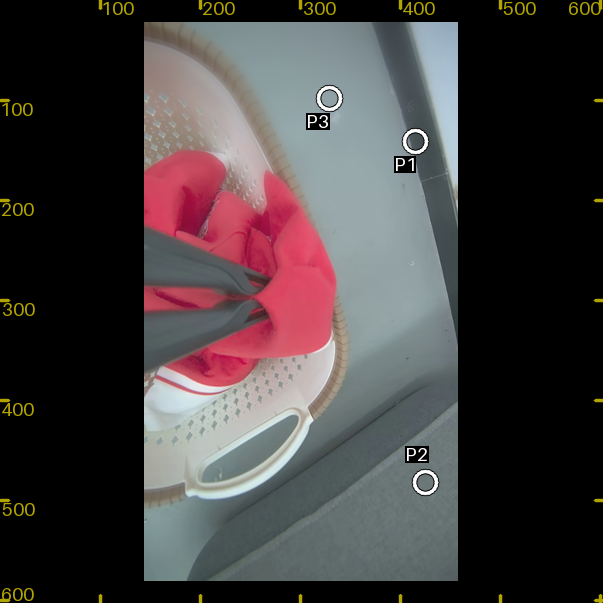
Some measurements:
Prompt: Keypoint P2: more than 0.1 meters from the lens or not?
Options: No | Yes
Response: Yes

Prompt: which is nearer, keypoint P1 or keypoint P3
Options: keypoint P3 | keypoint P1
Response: keypoint P3

